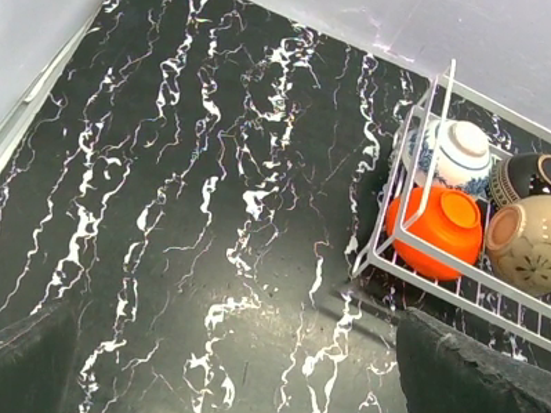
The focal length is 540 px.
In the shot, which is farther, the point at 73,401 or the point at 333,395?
the point at 333,395

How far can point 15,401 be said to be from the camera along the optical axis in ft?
0.340

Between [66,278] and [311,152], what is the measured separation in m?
0.339

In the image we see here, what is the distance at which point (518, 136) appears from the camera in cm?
86.8

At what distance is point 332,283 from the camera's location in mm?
596

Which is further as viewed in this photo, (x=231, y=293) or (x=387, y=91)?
(x=387, y=91)

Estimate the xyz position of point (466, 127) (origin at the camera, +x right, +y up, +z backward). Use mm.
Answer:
(222, 91, -654)

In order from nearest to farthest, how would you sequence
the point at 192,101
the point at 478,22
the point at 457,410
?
the point at 457,410 → the point at 192,101 → the point at 478,22

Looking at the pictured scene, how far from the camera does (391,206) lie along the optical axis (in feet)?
2.010

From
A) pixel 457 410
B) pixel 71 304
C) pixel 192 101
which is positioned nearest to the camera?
pixel 457 410

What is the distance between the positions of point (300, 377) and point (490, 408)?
448mm

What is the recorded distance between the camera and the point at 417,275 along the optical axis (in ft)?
1.888

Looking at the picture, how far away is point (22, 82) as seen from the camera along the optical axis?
1.945ft

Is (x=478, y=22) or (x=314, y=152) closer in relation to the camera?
(x=314, y=152)

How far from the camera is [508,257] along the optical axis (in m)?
0.570

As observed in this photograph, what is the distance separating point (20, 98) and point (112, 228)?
7.55 inches

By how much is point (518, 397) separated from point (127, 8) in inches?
28.79

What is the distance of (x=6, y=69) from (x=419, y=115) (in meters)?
0.496

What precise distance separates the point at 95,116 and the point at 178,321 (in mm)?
256

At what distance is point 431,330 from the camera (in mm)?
126

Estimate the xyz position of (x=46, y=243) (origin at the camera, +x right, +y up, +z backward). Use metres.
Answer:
(-0.220, -0.036, -0.505)

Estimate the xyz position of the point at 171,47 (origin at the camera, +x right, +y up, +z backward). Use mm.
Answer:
(-134, 204, -708)

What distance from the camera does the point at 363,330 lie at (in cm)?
57.7
